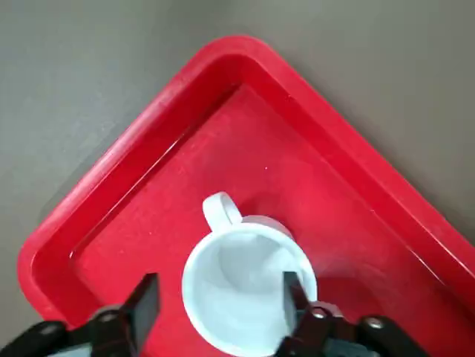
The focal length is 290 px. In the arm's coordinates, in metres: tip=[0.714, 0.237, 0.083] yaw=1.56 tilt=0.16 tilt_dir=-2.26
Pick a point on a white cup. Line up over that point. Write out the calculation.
White cup: at (249, 285)
Going straight down, the gripper lands at: (235, 255)
Error right in the picture ≈ 0.010 m
Error up in the picture ≈ -0.020 m
Picture right, in the arm's axes = (cos(yaw), sin(yaw)) = (cos(1.56), sin(1.56)) = (0.011, 1.000)
Picture up, in the arm's axes = (-sin(yaw), cos(yaw)) = (-1.000, 0.011)
Move = error right * picture right + error up * picture up = 0.010 * (0.011, 1.000) + (-0.020) * (-1.000, 0.011) = (0.020, 0.010) m
New position = tip + move = (0.714, 0.237) + (0.020, 0.010) = (0.734, 0.247) m
Length of the move = sqrt(0.020^2 + 0.010^2) = 0.022 m
Lined up before moving (within 0.02 m)? 0.022 >= 0.02, so no
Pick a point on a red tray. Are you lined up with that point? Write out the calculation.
Red tray: at (134, 193)
Going straight down, the gripper lands at: (235, 255)
Error right in the picture ≈ -0.088 m
Error up in the picture ≈ 0.042 m
Picture right, in the arm's axes = (cos(yaw), sin(yaw)) = (cos(1.56), sin(1.56)) = (0.011, 1.000)
Picture up, in the arm's axes = (-sin(yaw), cos(yaw)) = (-1.000, 0.011)
Move = error right * picture right + error up * picture up = -0.088 * (0.011, 1.000) + 0.042 * (-1.000, 0.011) = (-0.043, -0.088) m
New position = tip + move = (0.714, 0.237) + (-0.043, -0.088) = (0.671, 0.149) m
Length of the move = sqrt((-0.043)^2 + (-0.088)^2) = 0.098 m
Lined up (within 0.02 m)? 0.098 >= 0.02, so no
